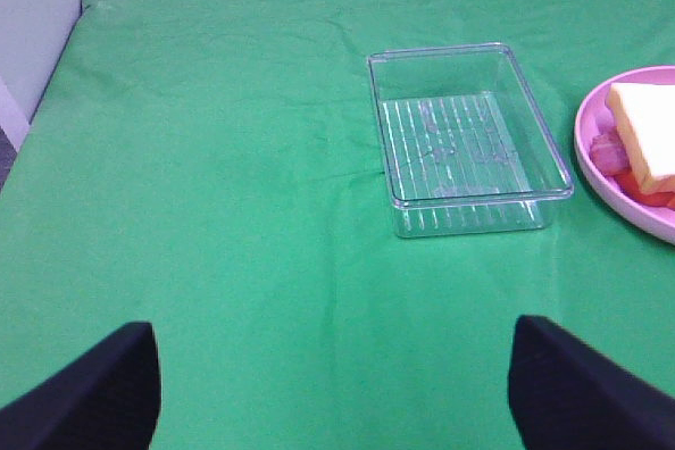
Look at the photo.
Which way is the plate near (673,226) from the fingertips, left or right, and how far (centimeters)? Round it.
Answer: Right by 25 centimeters
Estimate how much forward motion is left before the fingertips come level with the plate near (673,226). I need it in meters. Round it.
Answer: Approximately 0.28 meters
